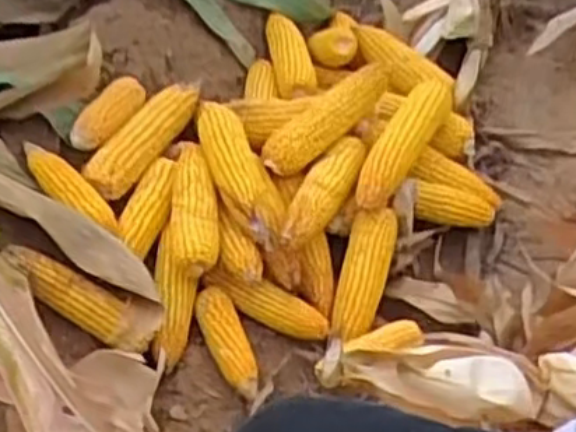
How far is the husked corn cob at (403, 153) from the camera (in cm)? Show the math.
Edges: (442, 81), (357, 211)
Actual size: about 19.5 cm
Size in the image = sqrt((442 - 357)^2 + (211 - 81)^2) = 155 px
Focal length: about 920 px
Depth = focal length * actual size / size in the image = 920 * 19.5 / 155 = 115.7 cm
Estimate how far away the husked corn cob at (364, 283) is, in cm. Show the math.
Edges: (380, 209), (347, 341)
Actual size: about 16.2 cm
Size in the image = sqrt((380 - 347)^2 + (341 - 209)^2) = 136 px
Depth = focal length * actual size / size in the image = 920 * 16.2 / 136 = 109.6 cm
